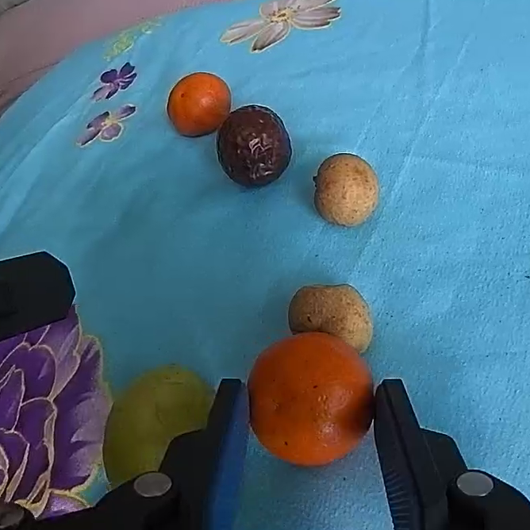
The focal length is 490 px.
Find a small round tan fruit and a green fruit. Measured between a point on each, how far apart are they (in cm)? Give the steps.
Small round tan fruit: at (337, 312), depth ≈ 14.0 cm
Green fruit: at (165, 405), depth ≈ 12.2 cm
Offset in the image plane ≈ 5.2 cm
Depth offset = 14.0 − 12.2 = 1.8 cm
Total distance = √(offset in the image plane² + depth offset²) = √(5.2² + 1.8²) = 5.5 cm
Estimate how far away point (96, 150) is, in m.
0.276
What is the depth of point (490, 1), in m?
0.241
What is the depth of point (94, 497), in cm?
13.9
